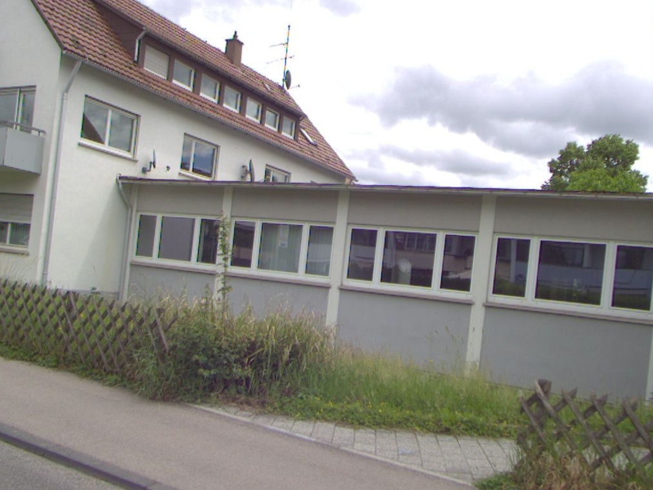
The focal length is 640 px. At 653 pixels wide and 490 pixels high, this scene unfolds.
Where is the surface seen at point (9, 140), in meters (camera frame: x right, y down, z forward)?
(-8.12, -2.56, 16.41)

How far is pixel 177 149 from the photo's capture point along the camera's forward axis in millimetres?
21455

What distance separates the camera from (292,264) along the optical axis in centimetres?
1713

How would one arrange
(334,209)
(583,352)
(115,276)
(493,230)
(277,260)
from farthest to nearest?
1. (115,276)
2. (277,260)
3. (334,209)
4. (493,230)
5. (583,352)

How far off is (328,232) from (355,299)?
198 centimetres

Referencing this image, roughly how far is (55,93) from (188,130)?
5215 millimetres

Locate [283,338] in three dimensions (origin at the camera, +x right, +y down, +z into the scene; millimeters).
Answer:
(-481, 1024, 7161)

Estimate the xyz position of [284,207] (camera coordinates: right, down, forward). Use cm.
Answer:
(-113, -95, 1697)

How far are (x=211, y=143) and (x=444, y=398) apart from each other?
1778 cm

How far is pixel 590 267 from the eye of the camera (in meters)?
21.4

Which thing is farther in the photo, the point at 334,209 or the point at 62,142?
the point at 62,142

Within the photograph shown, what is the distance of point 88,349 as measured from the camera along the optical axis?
729 centimetres

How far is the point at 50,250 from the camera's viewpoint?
56.4ft

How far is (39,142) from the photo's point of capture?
56.3 ft

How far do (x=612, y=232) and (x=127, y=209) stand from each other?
1370cm

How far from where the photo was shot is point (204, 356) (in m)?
6.43

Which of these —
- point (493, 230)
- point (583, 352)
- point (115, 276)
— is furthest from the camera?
point (115, 276)

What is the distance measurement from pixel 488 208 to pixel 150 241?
11.2 metres

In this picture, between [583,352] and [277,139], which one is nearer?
[583,352]

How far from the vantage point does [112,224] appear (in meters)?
19.2

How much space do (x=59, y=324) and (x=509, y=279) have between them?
17.0 m

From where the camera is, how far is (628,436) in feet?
21.1

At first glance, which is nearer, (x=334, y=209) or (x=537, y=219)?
(x=537, y=219)
